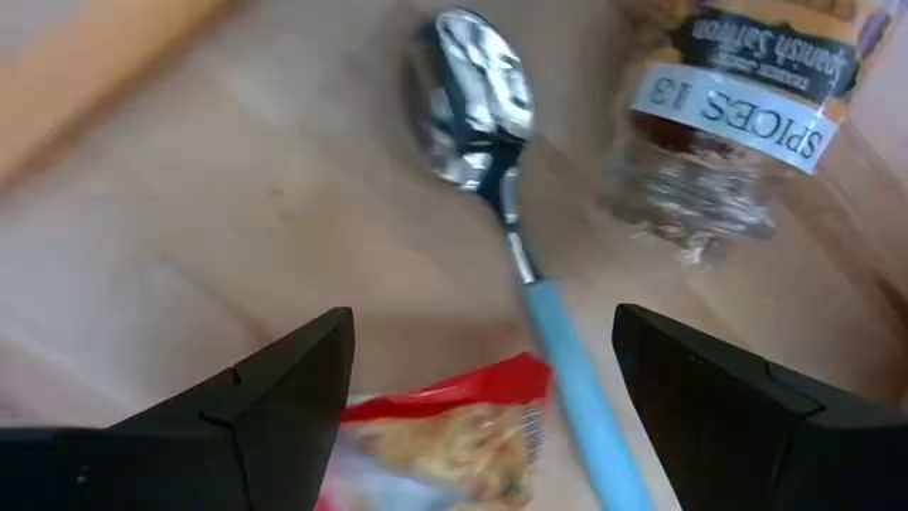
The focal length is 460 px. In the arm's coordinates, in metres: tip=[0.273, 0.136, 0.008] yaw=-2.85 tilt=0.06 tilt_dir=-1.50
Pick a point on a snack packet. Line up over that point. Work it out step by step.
Snack packet: pixel (454, 425)
Spot straight below the gripper: (489, 300)
Offset right in the image: about -0.010 m
Offset up in the image: about -0.024 m
Image right, in the arm's axes = (cos(yaw), sin(yaw)) = (cos(-2.85), sin(-2.85)) = (-0.958, -0.287)
Image up, in the arm's axes = (-sin(yaw), cos(yaw)) = (0.287, -0.958)
Move = offset right * image right + offset up * image up = -0.010 * (-0.958, -0.287) + (-0.024) * (0.287, -0.958) = (0.003, 0.026) m
New position = tip + move = (0.273, 0.136) + (0.003, 0.026) = (0.276, 0.162) m
Length of the move = sqrt(0.003^2 + 0.026^2) = 0.026 m
Lined up already (within 0.02 m)? 0.026 >= 0.02, so no
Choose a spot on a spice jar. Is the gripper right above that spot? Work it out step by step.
Spice jar: pixel (724, 105)
Spot straight below the gripper: (489, 300)
Offset right in the image: about 0.037 m
Offset up in the image: about 0.051 m
Image right, in the arm's axes = (cos(yaw), sin(yaw)) = (cos(-2.85), sin(-2.85)) = (-0.958, -0.287)
Image up, in the arm's axes = (-sin(yaw), cos(yaw)) = (0.287, -0.958)
Move = offset right * image right + offset up * image up = 0.037 * (-0.958, -0.287) + 0.051 * (0.287, -0.958) = (-0.021, -0.059) m
New position = tip + move = (0.273, 0.136) + (-0.021, -0.059) = (0.252, 0.077) m
Length of the move = sqrt((-0.021)^2 + (-0.059)^2) = 0.063 m
Lined up (within 0.02 m)? 0.063 >= 0.02, so no
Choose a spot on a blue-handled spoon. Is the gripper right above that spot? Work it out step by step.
Blue-handled spoon: pixel (495, 156)
Spot straight below the gripper: (489, 300)
Offset right in the image: about -0.001 m
Offset up in the image: about 0.040 m
Image right, in the arm's axes = (cos(yaw), sin(yaw)) = (cos(-2.85), sin(-2.85)) = (-0.958, -0.287)
Image up, in the arm's axes = (-sin(yaw), cos(yaw)) = (0.287, -0.958)
Move = offset right * image right + offset up * image up = -0.001 * (-0.958, -0.287) + 0.040 * (0.287, -0.958) = (0.012, -0.038) m
New position = tip + move = (0.273, 0.136) + (0.012, -0.038) = (0.285, 0.098) m
Length of the move = sqrt(0.012^2 + (-0.038)^2) = 0.040 m
Lined up (within 0.02 m)? 0.040 >= 0.02, so no
